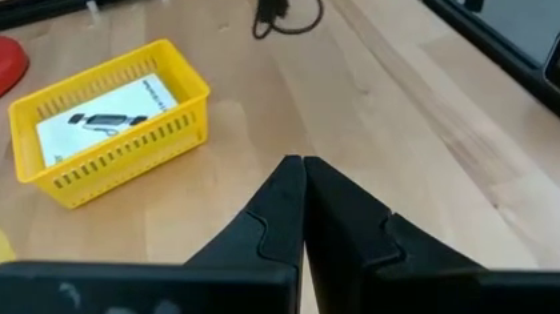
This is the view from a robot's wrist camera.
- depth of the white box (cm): 37.6
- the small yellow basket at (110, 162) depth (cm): 33.2
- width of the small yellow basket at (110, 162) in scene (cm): 15.4
